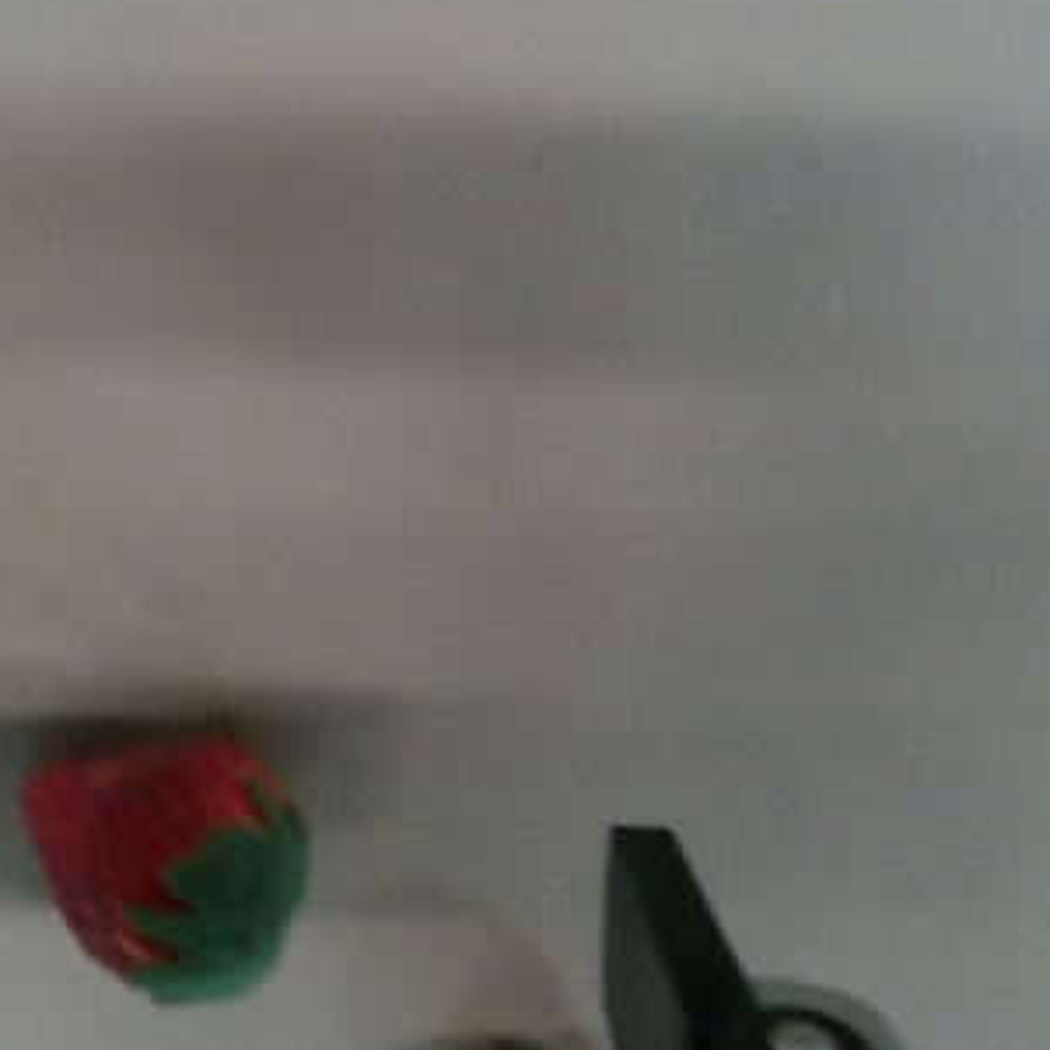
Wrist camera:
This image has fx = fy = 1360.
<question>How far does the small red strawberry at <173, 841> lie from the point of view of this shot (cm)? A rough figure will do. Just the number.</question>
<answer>17</answer>
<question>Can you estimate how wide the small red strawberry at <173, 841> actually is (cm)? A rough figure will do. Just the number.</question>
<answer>3</answer>
